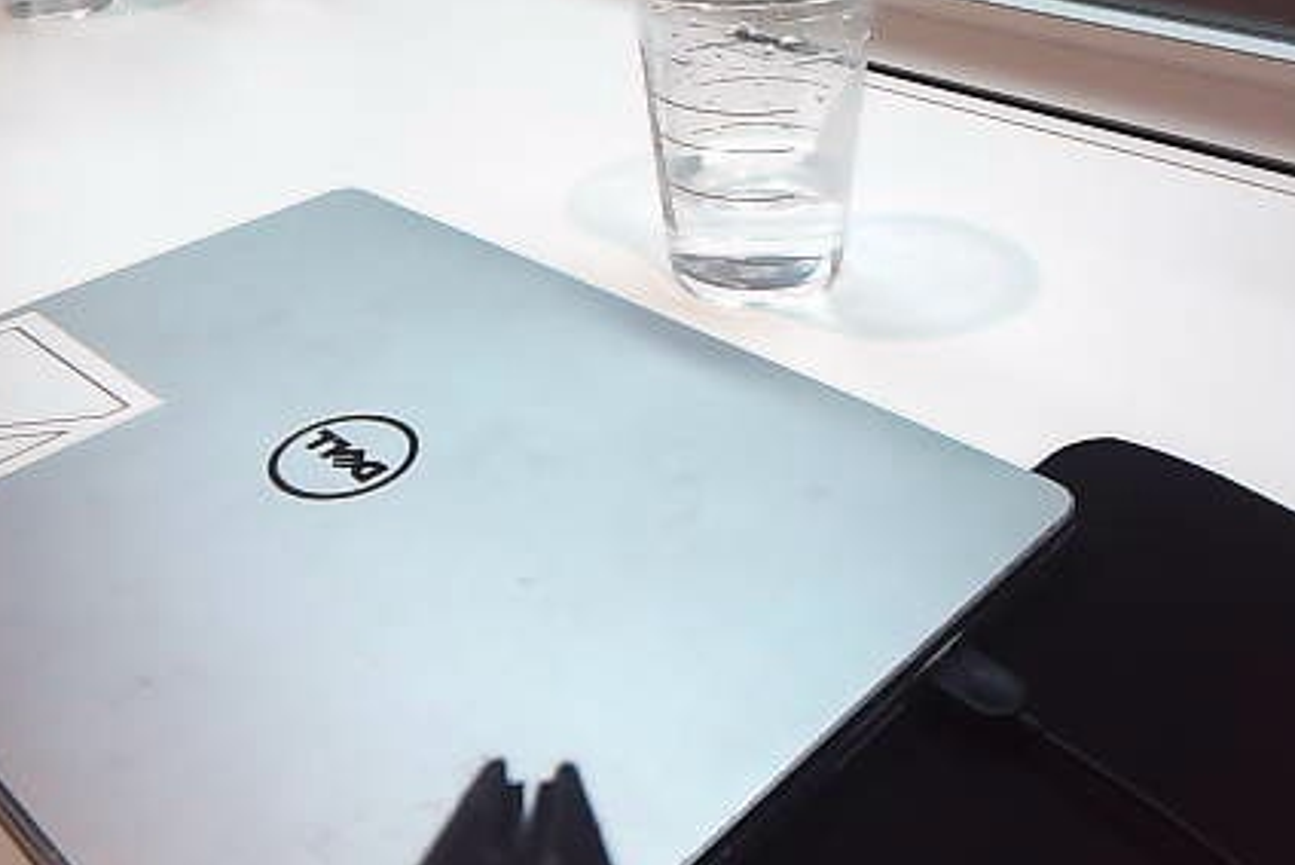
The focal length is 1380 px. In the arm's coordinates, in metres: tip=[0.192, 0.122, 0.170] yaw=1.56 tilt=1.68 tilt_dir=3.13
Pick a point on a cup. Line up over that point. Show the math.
Cup: pixel (749, 105)
Going straight down, the gripper lands: below the picture
Error right in the picture: about 0.030 m
Error up in the picture: about 0.361 m
Picture right, in the arm's axes = (cos(yaw), sin(yaw)) = (cos(1.56), sin(1.56)) = (0.011, 1.000)
Picture up, in the arm's axes = (-sin(yaw), cos(yaw)) = (-1.000, 0.011)
Move = error right * picture right + error up * picture up = 0.030 * (0.011, 1.000) + 0.361 * (-1.000, 0.011) = (-0.361, 0.034) m
New position = tip + move = (0.192, 0.122) + (-0.361, 0.034) = (-0.169, 0.156) m
Distance to move = sqrt((-0.361)^2 + 0.034^2) = 0.363 m
Already lined up (within 0.02 m)? 0.363 >= 0.02, so no
